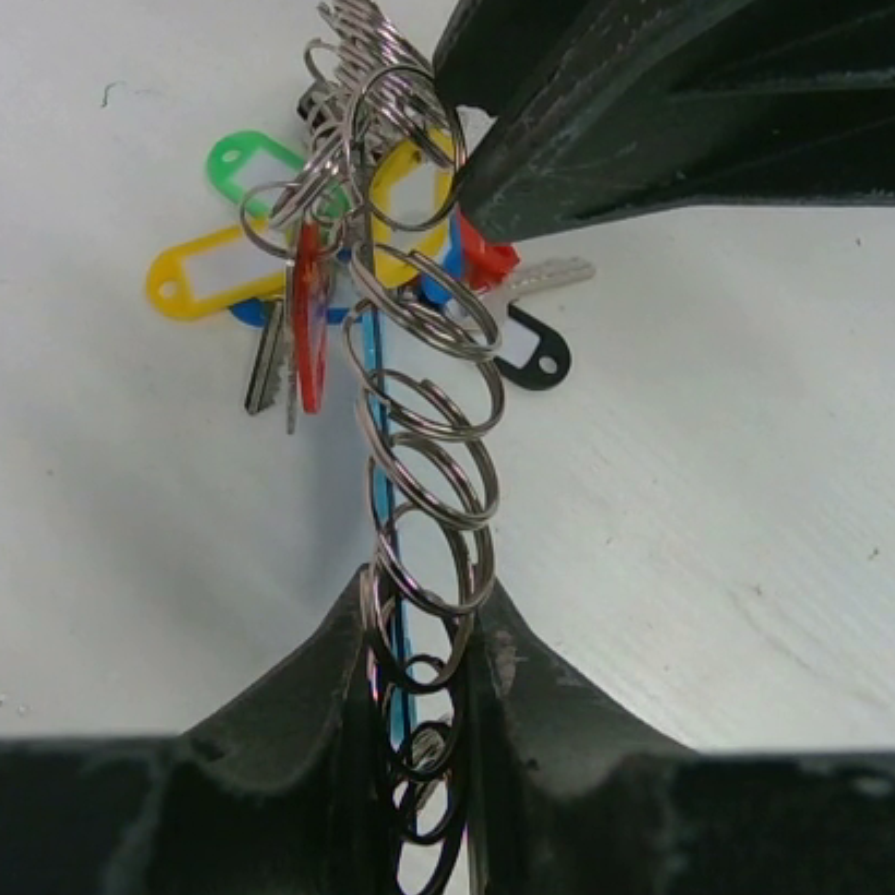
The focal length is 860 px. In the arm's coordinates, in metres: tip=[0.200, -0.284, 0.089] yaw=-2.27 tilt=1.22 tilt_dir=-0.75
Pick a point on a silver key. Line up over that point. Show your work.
Silver key: at (263, 387)
Going straight down, the gripper lands at: (392, 642)
Gap right in the picture ~ -0.037 m
Gap up in the picture ~ 0.068 m
Picture right, in the arm's axes = (cos(yaw), sin(yaw)) = (cos(-2.27), sin(-2.27)) = (-0.644, -0.765)
Picture up, in the arm's axes = (-sin(yaw), cos(yaw)) = (0.765, -0.644)
Move = gap right * picture right + gap up * picture up = -0.037 * (-0.644, -0.765) + 0.068 * (0.765, -0.644) = (0.076, -0.015) m
New position = tip + move = (0.200, -0.284) + (0.076, -0.015) = (0.276, -0.299) m
Length of the move = sqrt(0.076**2 + (-0.015)**2) = 0.077 m
Lined up before the move (within 0.02 m)? 0.077 >= 0.02, so no
